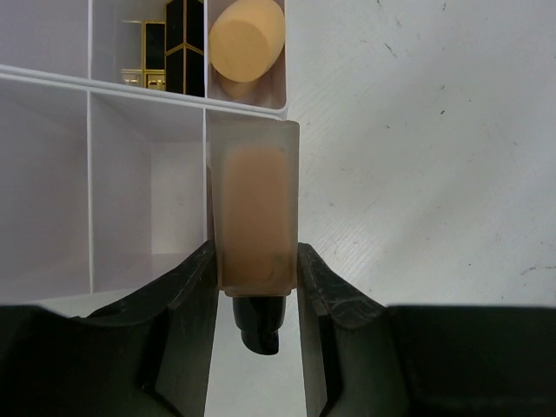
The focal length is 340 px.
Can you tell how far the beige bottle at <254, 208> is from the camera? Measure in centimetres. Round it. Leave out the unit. 13
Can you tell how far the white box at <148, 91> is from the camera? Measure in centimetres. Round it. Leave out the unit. 16
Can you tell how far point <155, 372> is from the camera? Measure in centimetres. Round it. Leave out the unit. 7
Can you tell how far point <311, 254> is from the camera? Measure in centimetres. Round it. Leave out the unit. 12
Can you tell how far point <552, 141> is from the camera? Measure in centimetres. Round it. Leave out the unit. 30
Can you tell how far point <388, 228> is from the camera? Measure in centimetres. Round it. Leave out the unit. 29
